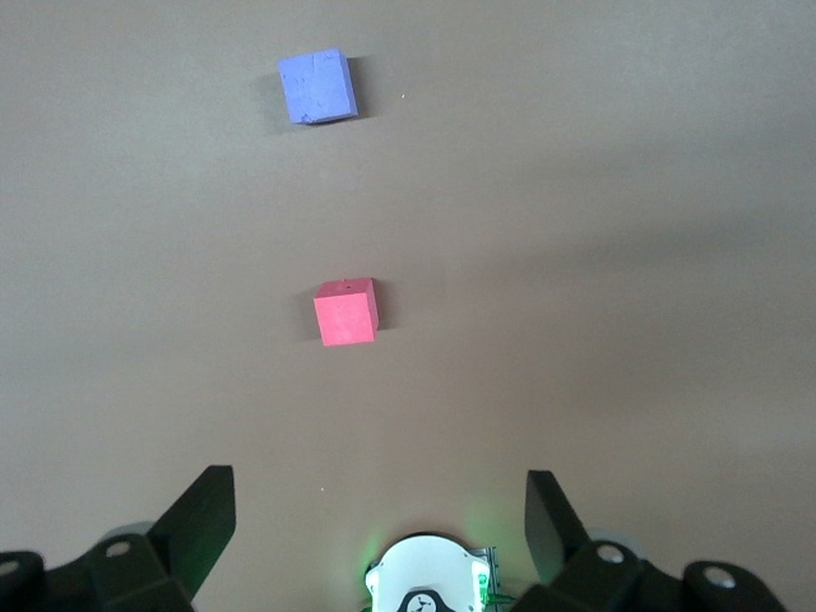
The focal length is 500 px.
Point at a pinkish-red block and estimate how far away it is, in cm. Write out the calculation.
Position in the image: (344, 302)
Edge pixels: (341, 281), (351, 344)
Apparent size = √((351 − 341)² + (344 − 281)²) = 64 px
Physical size ≈ 7.6 cm
Distance from the camera = focal length × physical size ÷ apparent size = 500 × 7.6 ÷ 64 = 59.4 cm
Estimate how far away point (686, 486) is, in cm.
69.6
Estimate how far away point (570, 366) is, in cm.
63.6
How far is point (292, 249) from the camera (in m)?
0.59
